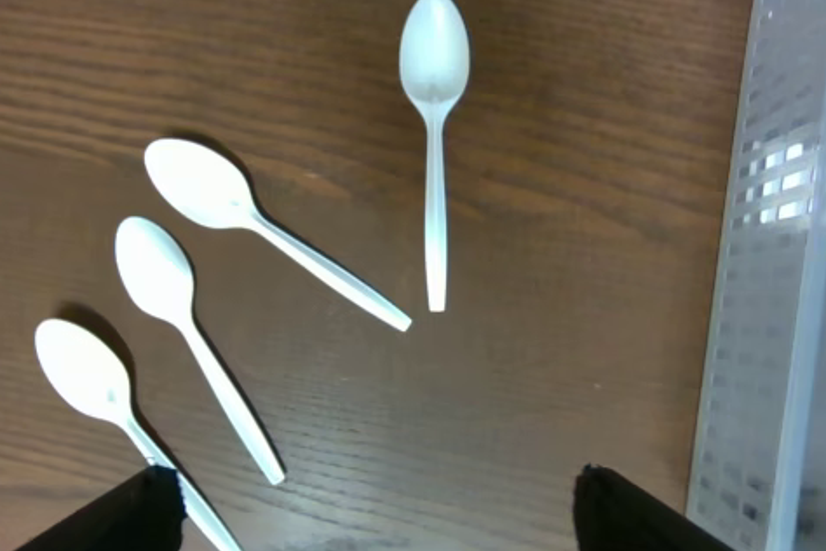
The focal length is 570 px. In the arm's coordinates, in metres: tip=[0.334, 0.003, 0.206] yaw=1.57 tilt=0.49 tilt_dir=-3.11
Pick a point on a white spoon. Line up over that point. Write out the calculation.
White spoon: pixel (434, 35)
Where the gripper would land: (376, 370)
Gap right in the image ~ 0.030 m
Gap up in the image ~ 0.178 m
Image right, in the arm's axes = (cos(yaw), sin(yaw)) = (cos(1.57), sin(1.57)) = (0.001, 1.000)
Image up, in the arm's axes = (-sin(yaw), cos(yaw)) = (-1.000, 0.001)
Move = gap right * image right + gap up * image up = 0.030 * (0.001, 1.000) + 0.178 * (-1.000, 0.001) = (-0.178, 0.030) m
Goal = tip + move = (0.334, 0.003) + (-0.178, 0.030) = (0.156, 0.033) m
Length of the move = sqrt((-0.178)**2 + 0.030**2) = 0.181 m
Lined up to begin with (within 0.02 m)? 0.181 >= 0.02, so no
